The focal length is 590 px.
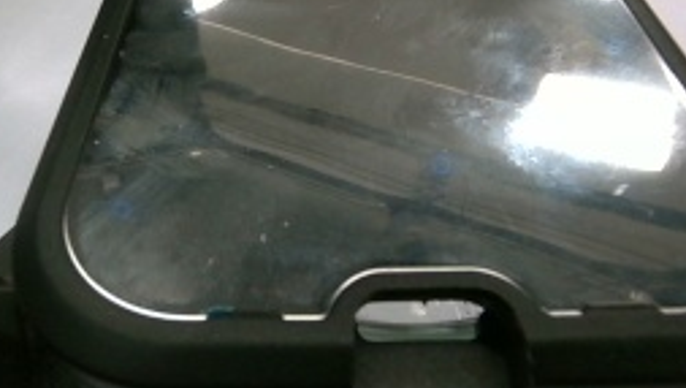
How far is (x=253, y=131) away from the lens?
0.08 m

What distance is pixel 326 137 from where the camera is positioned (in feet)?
0.25

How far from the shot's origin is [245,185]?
7.2cm

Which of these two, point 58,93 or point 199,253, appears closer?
point 199,253

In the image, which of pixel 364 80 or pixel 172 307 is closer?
pixel 172 307

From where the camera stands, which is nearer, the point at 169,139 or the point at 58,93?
the point at 169,139

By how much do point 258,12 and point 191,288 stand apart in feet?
0.16

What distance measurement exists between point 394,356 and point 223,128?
0.118 feet

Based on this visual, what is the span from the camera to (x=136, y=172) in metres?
0.07

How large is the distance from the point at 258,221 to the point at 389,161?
18 millimetres

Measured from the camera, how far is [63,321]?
2.37 inches

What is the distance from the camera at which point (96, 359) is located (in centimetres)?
5.8

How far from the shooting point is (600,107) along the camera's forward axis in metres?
0.08

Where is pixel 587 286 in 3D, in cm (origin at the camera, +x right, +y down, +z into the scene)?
(2.6, 1.0, 6.4)

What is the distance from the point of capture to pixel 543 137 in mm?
77

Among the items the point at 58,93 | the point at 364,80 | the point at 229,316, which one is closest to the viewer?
the point at 229,316

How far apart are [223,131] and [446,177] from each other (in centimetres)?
2.9

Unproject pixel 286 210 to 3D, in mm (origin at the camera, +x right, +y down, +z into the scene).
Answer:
(-7, 2, 69)

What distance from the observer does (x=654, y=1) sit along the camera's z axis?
0.28m

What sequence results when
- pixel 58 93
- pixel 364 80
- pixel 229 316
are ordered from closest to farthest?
1. pixel 229 316
2. pixel 364 80
3. pixel 58 93

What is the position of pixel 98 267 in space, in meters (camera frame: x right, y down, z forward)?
(-0.027, 0.008, 0.064)

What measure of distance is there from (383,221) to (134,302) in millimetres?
29

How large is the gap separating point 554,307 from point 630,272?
0.034 ft
